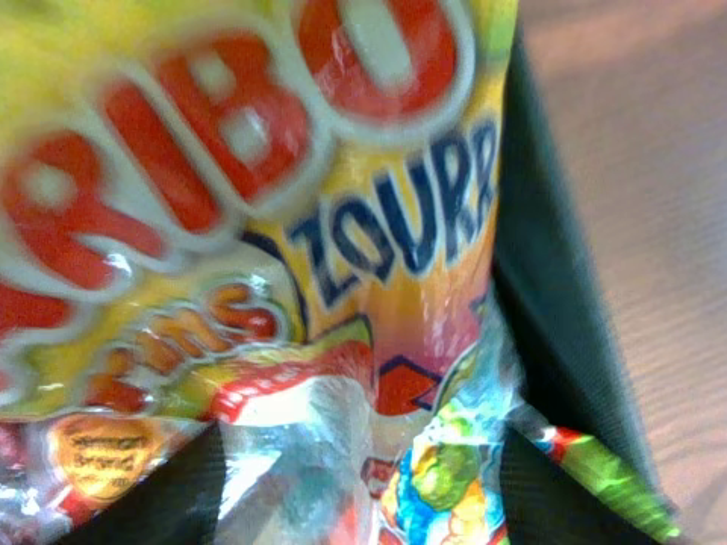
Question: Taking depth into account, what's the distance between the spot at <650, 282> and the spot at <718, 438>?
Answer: approx. 8.6 centimetres

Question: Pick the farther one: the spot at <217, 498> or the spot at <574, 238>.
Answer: the spot at <574, 238>

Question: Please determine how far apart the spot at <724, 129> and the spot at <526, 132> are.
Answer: approx. 7.2 centimetres

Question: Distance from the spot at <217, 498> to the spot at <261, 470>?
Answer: approx. 1.2 centimetres

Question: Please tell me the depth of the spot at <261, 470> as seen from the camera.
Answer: approx. 8.8 centimetres

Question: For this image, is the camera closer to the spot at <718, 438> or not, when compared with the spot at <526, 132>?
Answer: no

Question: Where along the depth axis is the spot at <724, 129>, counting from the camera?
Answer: approx. 16.8 centimetres

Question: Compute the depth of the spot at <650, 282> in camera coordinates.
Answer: approx. 18.2 centimetres

